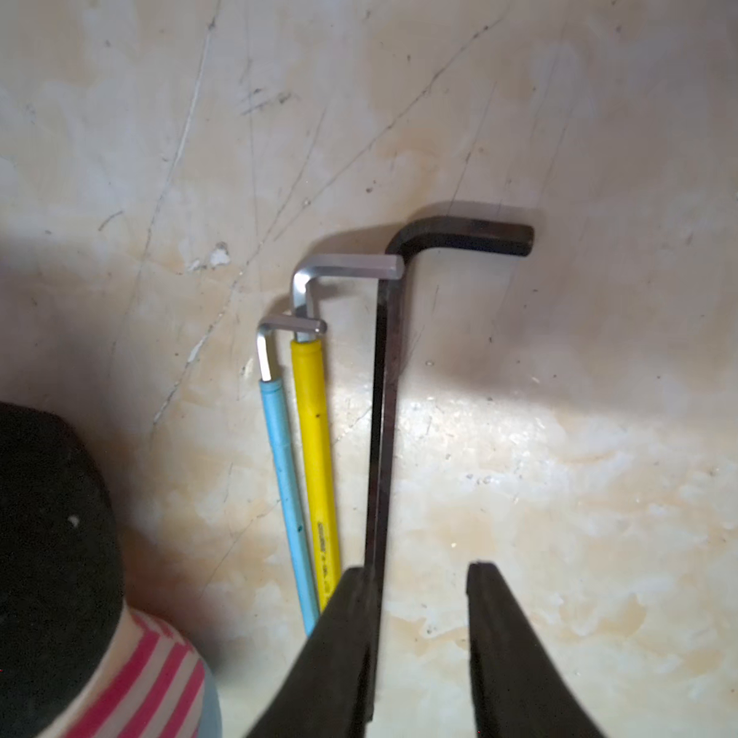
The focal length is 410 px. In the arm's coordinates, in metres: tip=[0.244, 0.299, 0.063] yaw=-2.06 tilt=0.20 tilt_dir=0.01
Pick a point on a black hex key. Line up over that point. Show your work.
Black hex key: at (380, 415)
Going straight down, the gripper lands at: (431, 470)
Offset right in the picture ≈ -0.017 m
Offset up in the picture ≈ 0.021 m
Picture right, in the arm's axes = (cos(yaw), sin(yaw)) = (cos(-2.06), sin(-2.06)) = (-0.470, -0.883)
Picture up, in the arm's axes = (-sin(yaw), cos(yaw)) = (0.883, -0.470)
Move = offset right × picture right + offset up × picture up = -0.017 × (-0.470, -0.883) + 0.021 × (0.883, -0.470) = (0.027, 0.005) m
New position = tip + move = (0.244, 0.299) + (0.027, 0.005) = (0.271, 0.304) m
Length of the move = √(0.027² + 0.005²) = 0.027 m
Lined up before moving (within 0.02 m)? 0.027 ≥ 0.02, so no
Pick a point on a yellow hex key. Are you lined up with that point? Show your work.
Yellow hex key: at (317, 447)
Going straight down, the gripper lands at: (431, 470)
Offset right in the picture ≈ -0.038 m
Offset up in the picture ≈ 0.010 m
Picture right, in the arm's axes = (cos(yaw), sin(yaw)) = (cos(-2.06), sin(-2.06)) = (-0.470, -0.883)
Picture up, in the arm's axes = (-sin(yaw), cos(yaw)) = (0.883, -0.470)
Move = offset right × picture right + offset up × picture up = -0.038 × (-0.470, -0.883) + 0.010 × (0.883, -0.470) = (0.027, 0.029) m
New position = tip + move = (0.244, 0.299) + (0.027, 0.029) = (0.271, 0.328) m
Length of the move = √(0.027² + 0.029²) = 0.040 m
Lined up (within 0.02 m)? 0.040 ≥ 0.02, so no
